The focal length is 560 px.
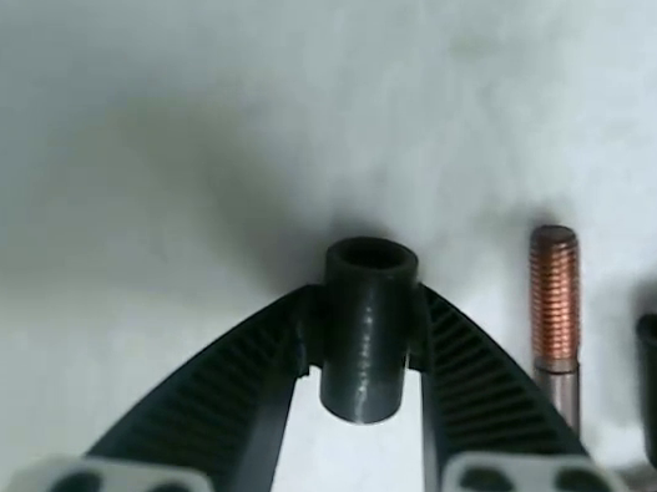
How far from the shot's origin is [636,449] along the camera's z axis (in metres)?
0.157

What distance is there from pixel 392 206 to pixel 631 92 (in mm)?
58

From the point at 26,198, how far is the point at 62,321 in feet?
0.112

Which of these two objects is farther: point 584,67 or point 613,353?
point 613,353

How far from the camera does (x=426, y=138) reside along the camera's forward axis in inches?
4.95

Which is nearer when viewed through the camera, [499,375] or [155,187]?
[499,375]

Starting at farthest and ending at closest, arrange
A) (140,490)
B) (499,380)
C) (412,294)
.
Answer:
(412,294)
(499,380)
(140,490)

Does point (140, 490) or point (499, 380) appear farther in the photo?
point (499, 380)

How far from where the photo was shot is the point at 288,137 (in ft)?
0.420

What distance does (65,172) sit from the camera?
13.6cm

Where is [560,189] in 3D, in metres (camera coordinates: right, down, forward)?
(0.054, -0.013, 0.128)

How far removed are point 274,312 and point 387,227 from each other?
3.5cm

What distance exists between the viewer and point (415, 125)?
0.409 feet

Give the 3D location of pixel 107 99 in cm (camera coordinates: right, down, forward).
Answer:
(-4.9, -3.3, 12.8)

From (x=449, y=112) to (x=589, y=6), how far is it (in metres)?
0.035

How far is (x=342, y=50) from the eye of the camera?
11.9 centimetres

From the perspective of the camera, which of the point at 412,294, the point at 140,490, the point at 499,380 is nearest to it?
the point at 140,490

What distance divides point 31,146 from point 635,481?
0.185 m

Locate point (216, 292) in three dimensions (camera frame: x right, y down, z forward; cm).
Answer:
(-2.9, 1.2, 14.6)

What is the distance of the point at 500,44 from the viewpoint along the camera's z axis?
116mm

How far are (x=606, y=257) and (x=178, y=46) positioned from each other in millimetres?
110

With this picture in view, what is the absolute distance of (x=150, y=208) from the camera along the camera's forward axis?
0.138 meters

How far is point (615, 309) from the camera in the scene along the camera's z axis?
13.9cm
